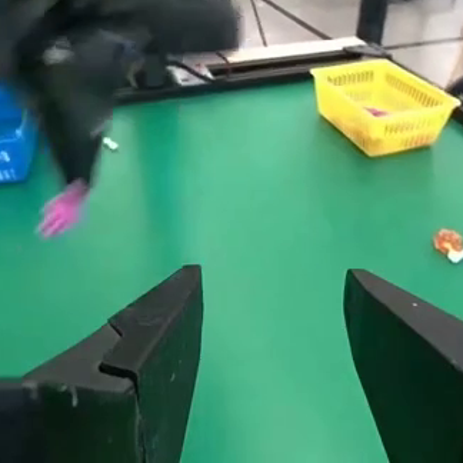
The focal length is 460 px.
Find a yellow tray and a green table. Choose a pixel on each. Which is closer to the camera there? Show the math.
Yellow tray: pixel (385, 103), depth: about 61.9 cm
Green table: pixel (269, 193), depth: about 47.5 cm
Depths: 47.5 < 61.9
Closer: green table
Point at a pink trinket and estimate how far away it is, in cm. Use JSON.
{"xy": [63, 212], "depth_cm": 27.5}
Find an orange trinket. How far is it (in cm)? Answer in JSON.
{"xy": [453, 246], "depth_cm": 39.4}
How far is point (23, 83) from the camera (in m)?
0.240
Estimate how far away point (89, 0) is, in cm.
22.3
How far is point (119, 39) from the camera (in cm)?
23.0
